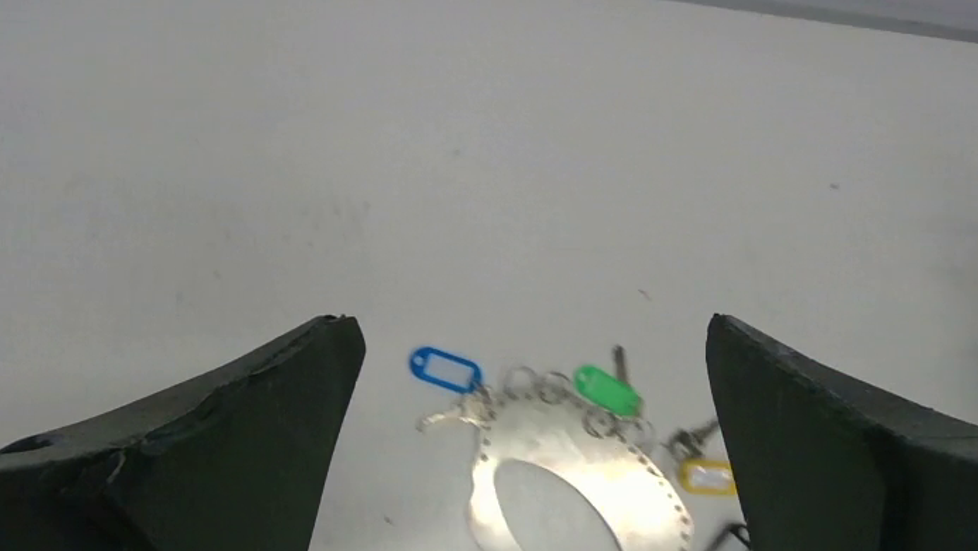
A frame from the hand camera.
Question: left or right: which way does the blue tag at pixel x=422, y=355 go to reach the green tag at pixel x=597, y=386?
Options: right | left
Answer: right

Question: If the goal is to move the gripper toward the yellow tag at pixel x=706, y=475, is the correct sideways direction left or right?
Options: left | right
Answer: right

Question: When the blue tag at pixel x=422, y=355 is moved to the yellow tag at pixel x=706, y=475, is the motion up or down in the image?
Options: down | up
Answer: down

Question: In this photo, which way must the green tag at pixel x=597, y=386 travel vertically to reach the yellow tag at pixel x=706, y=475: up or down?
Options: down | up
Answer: down

